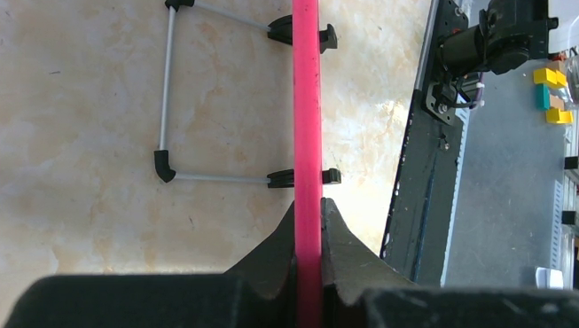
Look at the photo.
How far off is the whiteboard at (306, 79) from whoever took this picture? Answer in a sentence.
I'd say 9.5 centimetres.
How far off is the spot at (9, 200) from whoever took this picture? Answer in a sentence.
I'd say 25.1 centimetres.
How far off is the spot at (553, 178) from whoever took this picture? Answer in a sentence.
I'd say 75.9 centimetres.
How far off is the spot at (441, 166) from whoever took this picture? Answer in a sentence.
I'd say 52.6 centimetres.
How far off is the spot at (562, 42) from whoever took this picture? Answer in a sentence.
I'd say 41.4 centimetres.
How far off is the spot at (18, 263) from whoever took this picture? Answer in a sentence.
I'd say 25.1 centimetres.
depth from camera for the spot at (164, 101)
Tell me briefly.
Looks like 31.2 centimetres.
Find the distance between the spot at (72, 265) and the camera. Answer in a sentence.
Its depth is about 26.8 centimetres.
